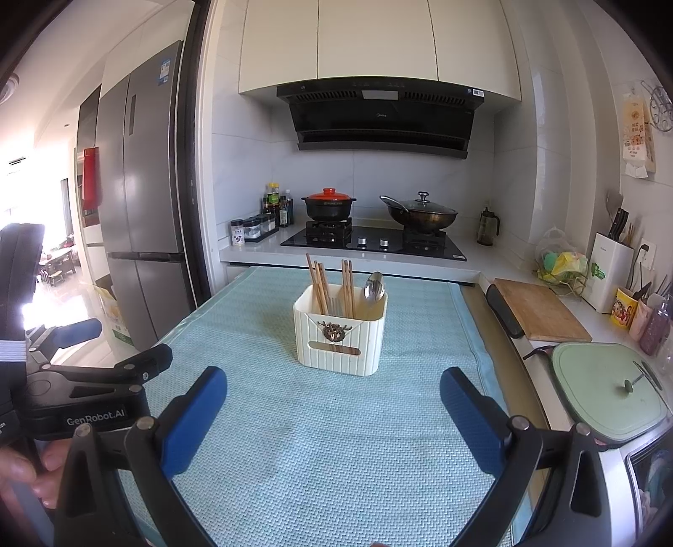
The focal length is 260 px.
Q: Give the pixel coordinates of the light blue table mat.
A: (328, 442)
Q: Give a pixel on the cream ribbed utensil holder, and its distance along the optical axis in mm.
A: (341, 337), 436 mm
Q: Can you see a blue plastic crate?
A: no
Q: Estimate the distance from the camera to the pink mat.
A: There isn't a pink mat in this view.
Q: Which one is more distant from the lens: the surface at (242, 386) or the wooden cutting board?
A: The wooden cutting board is the farther one.
